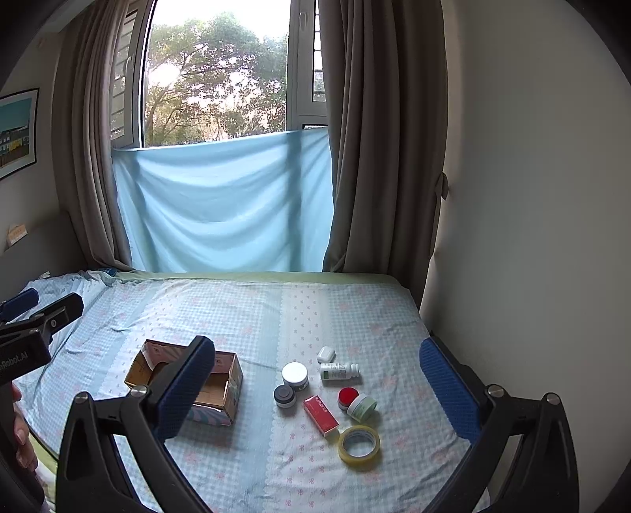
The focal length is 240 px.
camera range to the red box near (320, 410) = 51.7 cm
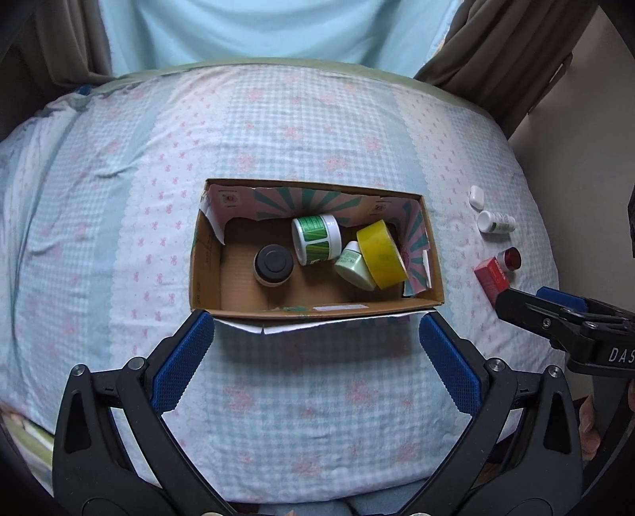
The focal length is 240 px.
camera range to the open cardboard box near (206, 273) = 28.6 cm
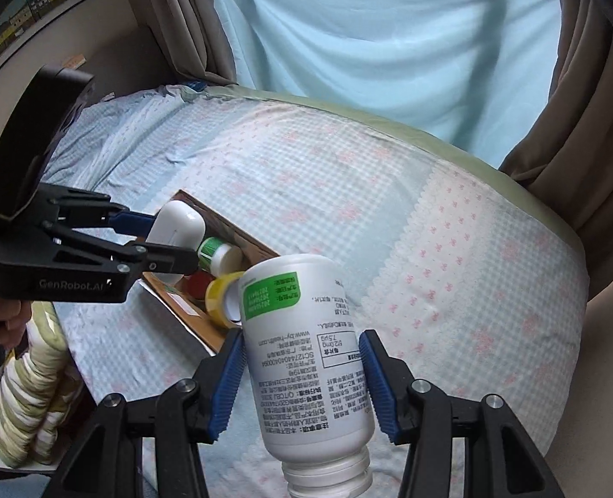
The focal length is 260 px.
camera range to point (351, 54) = 73.2 cm
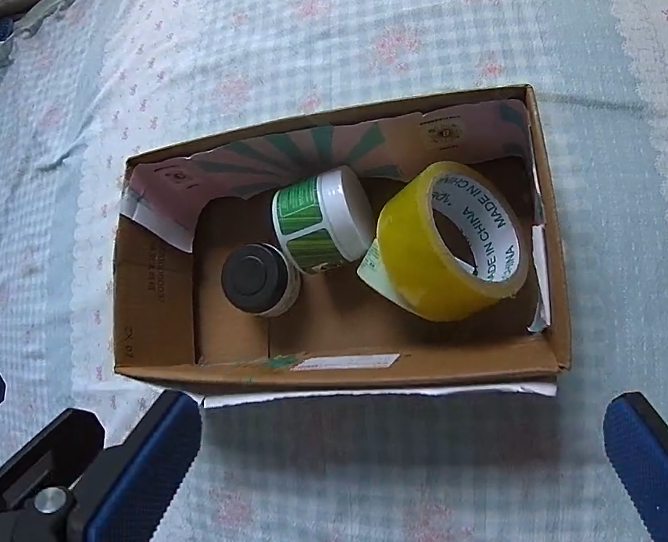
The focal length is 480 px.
camera range to point (588, 402) = 29.4 cm
